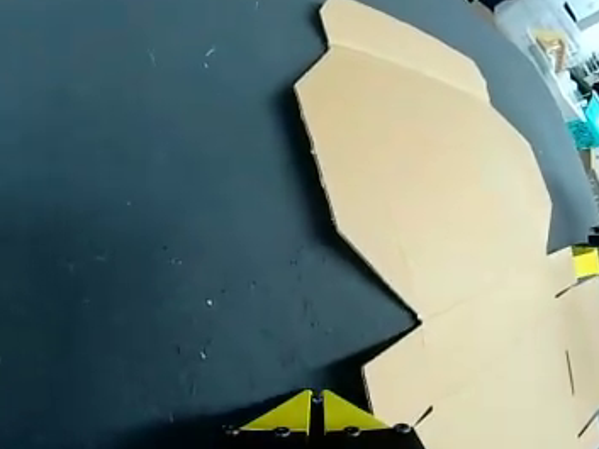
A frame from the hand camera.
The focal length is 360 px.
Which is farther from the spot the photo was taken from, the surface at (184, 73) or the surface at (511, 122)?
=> the surface at (511, 122)
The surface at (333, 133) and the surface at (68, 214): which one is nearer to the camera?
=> the surface at (68, 214)
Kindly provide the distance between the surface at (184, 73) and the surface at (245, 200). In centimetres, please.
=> 5.4 cm
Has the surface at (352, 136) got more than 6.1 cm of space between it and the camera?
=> yes
